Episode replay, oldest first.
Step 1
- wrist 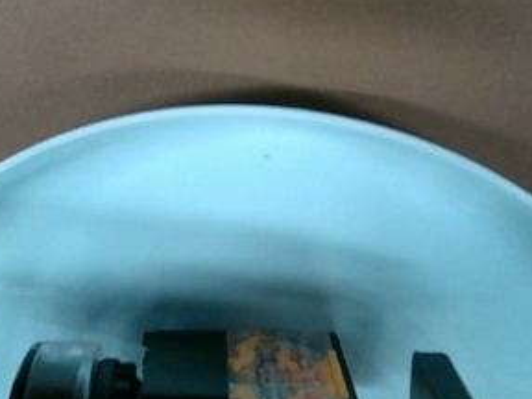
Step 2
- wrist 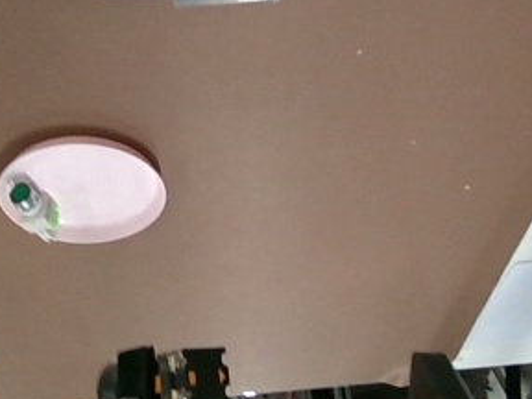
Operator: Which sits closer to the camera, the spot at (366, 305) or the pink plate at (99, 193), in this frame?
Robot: The pink plate at (99, 193)
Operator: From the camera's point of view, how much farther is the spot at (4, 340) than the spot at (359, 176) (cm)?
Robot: Approximately 22.6 cm
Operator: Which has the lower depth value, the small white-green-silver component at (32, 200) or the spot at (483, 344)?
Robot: The small white-green-silver component at (32, 200)
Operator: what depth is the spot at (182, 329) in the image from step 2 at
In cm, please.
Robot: Approximately 112.4 cm
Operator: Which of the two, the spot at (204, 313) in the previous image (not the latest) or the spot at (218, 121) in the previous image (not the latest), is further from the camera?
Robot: The spot at (204, 313) in the previous image (not the latest)
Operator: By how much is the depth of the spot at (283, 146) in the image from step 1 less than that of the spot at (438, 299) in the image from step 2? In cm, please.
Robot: 101.1 cm
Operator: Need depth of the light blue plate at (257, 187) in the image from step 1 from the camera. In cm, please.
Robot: Approximately 14.5 cm
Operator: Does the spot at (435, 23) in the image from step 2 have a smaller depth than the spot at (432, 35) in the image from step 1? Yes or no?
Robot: No
